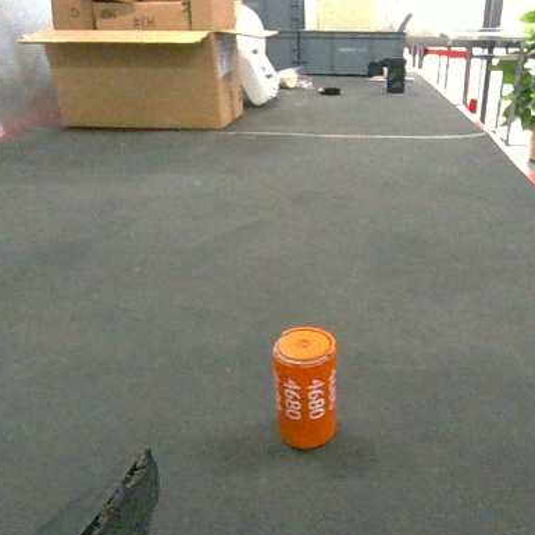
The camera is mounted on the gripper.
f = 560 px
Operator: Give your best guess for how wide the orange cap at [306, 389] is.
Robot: 4.4 cm
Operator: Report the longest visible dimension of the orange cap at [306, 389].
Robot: 9.0 cm
